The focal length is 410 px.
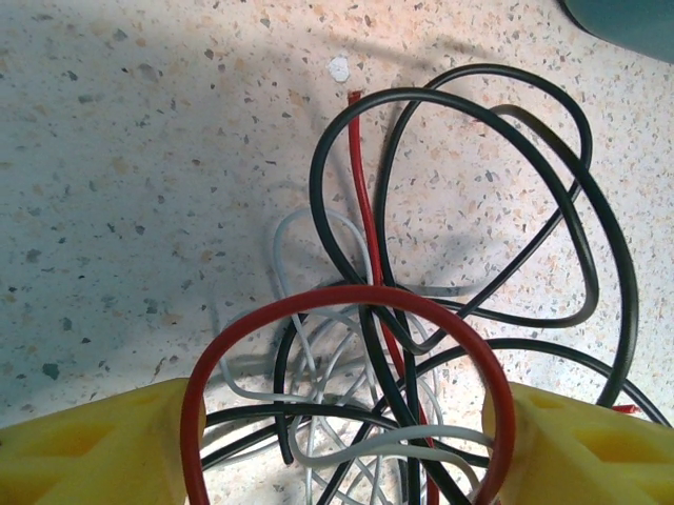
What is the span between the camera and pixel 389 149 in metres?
0.138

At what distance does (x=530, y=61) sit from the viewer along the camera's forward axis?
0.166m

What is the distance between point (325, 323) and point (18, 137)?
9.5cm

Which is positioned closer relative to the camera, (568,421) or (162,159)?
(568,421)

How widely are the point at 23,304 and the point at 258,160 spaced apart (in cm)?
6.9

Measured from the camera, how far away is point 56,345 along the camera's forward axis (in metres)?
0.100

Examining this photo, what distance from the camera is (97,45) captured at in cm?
10.0

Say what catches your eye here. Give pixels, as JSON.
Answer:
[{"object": "white strands", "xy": [306, 352]}]

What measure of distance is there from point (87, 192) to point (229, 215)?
35mm

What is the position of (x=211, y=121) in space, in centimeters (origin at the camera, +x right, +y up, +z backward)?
(-3.5, 3.6, -11.3)

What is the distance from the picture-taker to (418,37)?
5.57 inches

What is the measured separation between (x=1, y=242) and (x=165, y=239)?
0.117 ft

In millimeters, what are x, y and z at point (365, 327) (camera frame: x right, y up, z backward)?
(8, -22, -119)

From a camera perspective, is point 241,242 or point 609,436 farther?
point 241,242

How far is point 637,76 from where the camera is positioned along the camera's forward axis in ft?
0.658

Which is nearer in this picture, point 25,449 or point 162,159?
point 25,449

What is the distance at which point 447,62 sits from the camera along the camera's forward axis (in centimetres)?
14.8

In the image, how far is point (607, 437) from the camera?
7.0 centimetres
